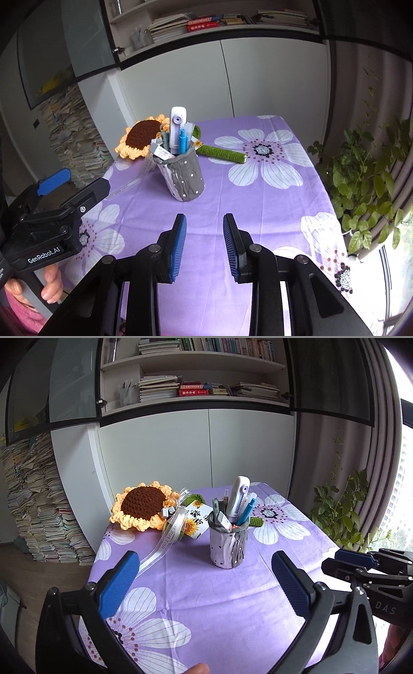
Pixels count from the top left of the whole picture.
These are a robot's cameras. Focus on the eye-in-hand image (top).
> Estimate depth: the fuzzy green stem at [223, 153].
A) 35.2 cm
B) 75.7 cm
C) 163.1 cm
D) 351.4 cm
A) 35.2 cm
> How far back from the lens is pixel [205, 167]?
A) 35.8 cm
B) 62.2 cm
C) 20.5 cm
D) 11.8 cm
A) 35.8 cm
> From this vantage point, how far off is pixel [132, 131]?
A) 30.5 cm
B) 43.9 cm
B) 43.9 cm
> Where along the depth axis is pixel [112, 61], counting from the camera?
A) 52.3 cm
B) 105.1 cm
C) 424.5 cm
D) 211.2 cm
A) 52.3 cm
> How far is pixel [73, 146] from where the picture was taken?
A) 152.5 cm
B) 98.9 cm
B) 98.9 cm
